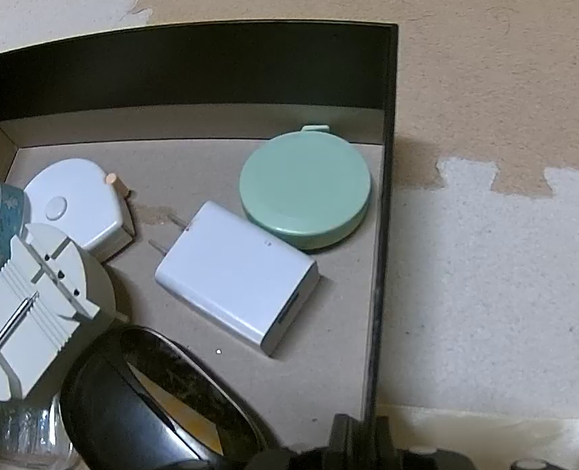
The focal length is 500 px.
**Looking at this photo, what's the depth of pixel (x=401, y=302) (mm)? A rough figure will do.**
179

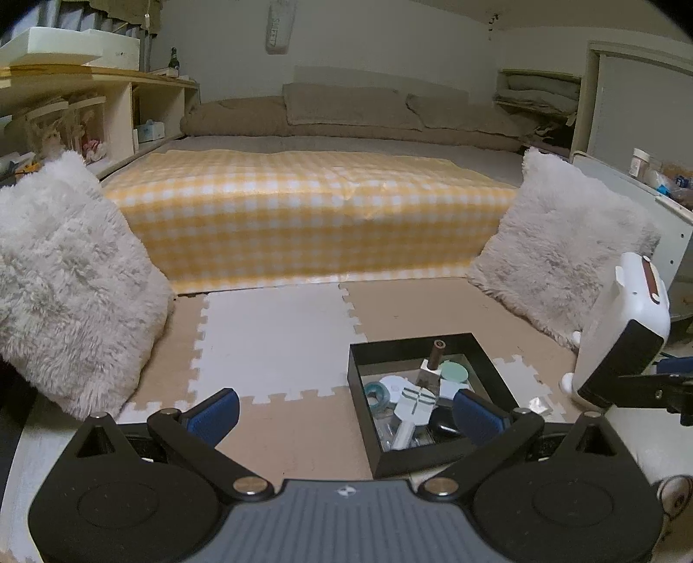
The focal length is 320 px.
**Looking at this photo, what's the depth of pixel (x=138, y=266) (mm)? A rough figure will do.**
446

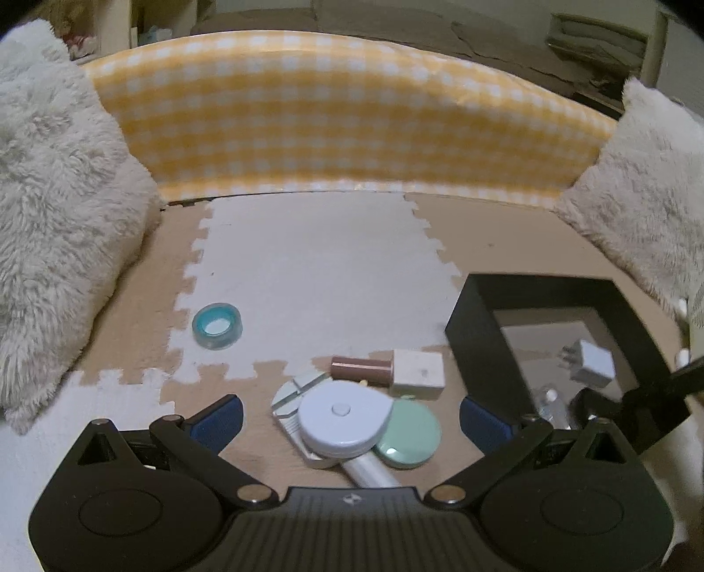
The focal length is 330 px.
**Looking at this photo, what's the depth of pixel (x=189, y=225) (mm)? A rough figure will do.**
369

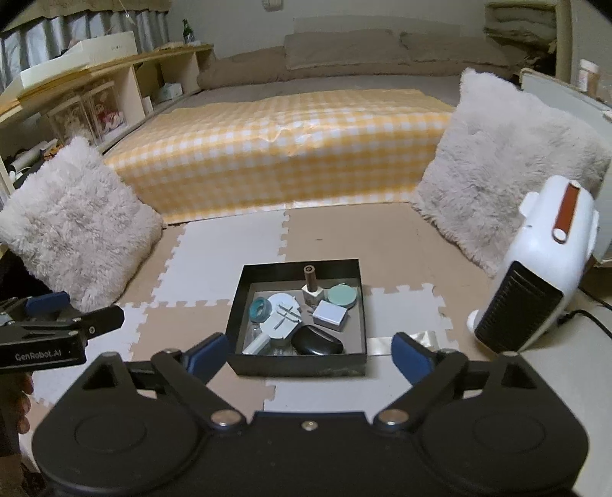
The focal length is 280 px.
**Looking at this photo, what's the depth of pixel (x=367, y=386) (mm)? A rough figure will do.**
371

